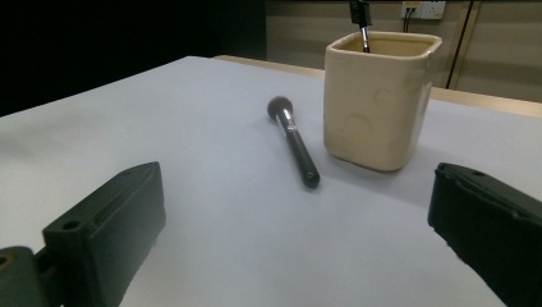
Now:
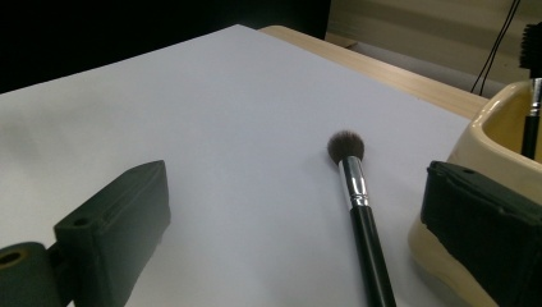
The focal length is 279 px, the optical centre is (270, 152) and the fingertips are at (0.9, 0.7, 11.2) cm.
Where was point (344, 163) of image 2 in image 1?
[279, 114]
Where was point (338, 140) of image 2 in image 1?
[272, 102]
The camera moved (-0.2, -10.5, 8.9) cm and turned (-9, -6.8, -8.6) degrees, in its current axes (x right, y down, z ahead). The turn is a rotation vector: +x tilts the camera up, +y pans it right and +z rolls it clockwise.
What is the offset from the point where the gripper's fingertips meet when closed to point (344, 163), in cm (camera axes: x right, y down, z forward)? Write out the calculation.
Match in image 1: (279, 114)
Lens distortion: small
Corrected for the turn = (279, 114) rotated by (9, 6.8, 8.6) degrees = (323, 72)
Shift in y = 72 − 163 = -91 px
Pixels from centre = 72 − 152 = -80 px
Depth = (focal length × move down − pixels from centre × move ahead) / shift = (279 × (-10.5) − (-80) × 8.9) / (-91) = (-2929.5 − (-712)) / (-91) = -2217.5 / (-91) = 24.4 cm
Right of the camera = (x − centre x) × depth / focal length = (344 − 270) × 24.4 / 279 = 6.5 cm
Down from the camera = (y − centre y) × depth / focal length = (163 − 152) × 24.4 / 279 = 1.0 cm
Offset = (right, down, depth) − fingertips = (6.5, 1.0, 24.4) − (0.9, 0.7, 11.2) = (5.6, 0.3, 13.2) cm
Would closing now pinch that exact spot? no
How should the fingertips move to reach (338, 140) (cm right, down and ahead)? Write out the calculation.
Match in image 1: (272, 102)
Lens distortion: small
Corrected for the turn = (272, 102) rotated by (9, 6.8, 8.6) degrees = (317, 58)
Shift in y = 58 − 140 = -82 px
Pixels from centre = 58 − 152 = -94 px
Depth = (focal length × move down − pixels from centre × move ahead) / shift = (279 × (-10.5) − (-94) × 8.9) / (-82) = (-2929.5 − (-836.6)) / (-82) = -2092.9 / (-82) = 25.5 cm
Right of the camera = (x − centre x) × depth / focal length = (338 − 270) × 25.5 / 279 = 6.2 cm
Down from the camera = (y − centre y) × depth / focal length = (140 − 152) × 25.5 / 279 = -1.1 cm
Offset = (right, down, depth) − fingertips = (6.2, -1.1, 25.5) − (0.9, 0.7, 11.2) = (5.3, -1.8, 14.3) cm
Would closing now pinch that exact spot? no
